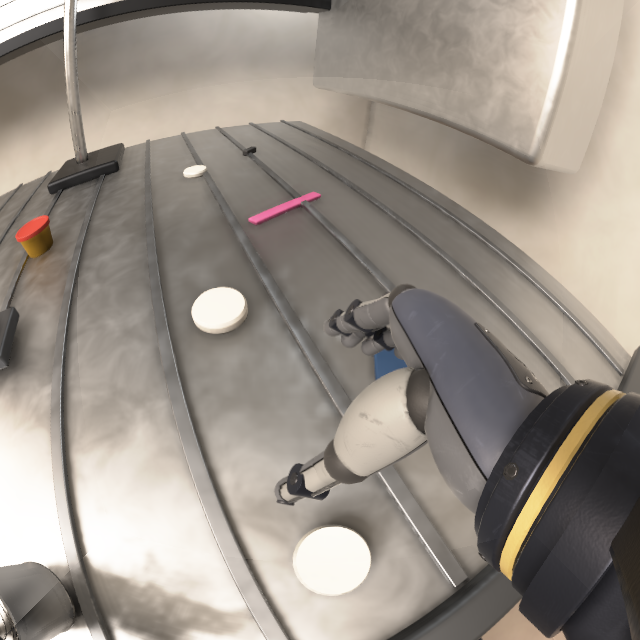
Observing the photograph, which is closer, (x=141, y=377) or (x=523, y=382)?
(x=523, y=382)

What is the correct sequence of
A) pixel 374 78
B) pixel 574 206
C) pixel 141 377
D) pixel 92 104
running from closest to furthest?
pixel 141 377 → pixel 374 78 → pixel 574 206 → pixel 92 104

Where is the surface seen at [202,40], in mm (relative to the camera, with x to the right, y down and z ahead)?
(-641, -1525, 1108)

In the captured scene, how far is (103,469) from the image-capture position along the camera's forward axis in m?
0.209

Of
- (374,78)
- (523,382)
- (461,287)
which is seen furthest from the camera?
(374,78)

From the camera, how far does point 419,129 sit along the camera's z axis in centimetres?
159.8

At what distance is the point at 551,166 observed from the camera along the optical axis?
0.545m

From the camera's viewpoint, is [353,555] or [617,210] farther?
[617,210]

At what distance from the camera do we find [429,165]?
1.653 meters

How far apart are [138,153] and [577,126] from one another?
131.8cm

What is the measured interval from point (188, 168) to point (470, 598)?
88.5 cm

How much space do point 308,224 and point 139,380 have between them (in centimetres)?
36.2

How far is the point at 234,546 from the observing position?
182 millimetres

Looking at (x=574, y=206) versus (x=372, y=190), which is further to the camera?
(x=574, y=206)

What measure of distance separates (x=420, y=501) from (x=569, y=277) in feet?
4.663

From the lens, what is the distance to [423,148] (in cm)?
163.7

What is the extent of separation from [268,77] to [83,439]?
1.998 meters

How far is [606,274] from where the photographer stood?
913 mm

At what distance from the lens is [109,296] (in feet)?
1.170

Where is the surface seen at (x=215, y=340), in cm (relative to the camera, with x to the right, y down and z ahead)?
(-11.4, 2.2, 32.5)

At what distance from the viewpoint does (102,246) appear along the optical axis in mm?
436

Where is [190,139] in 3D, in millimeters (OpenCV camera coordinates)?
(-467, -651, 917)

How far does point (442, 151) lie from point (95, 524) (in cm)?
199.5
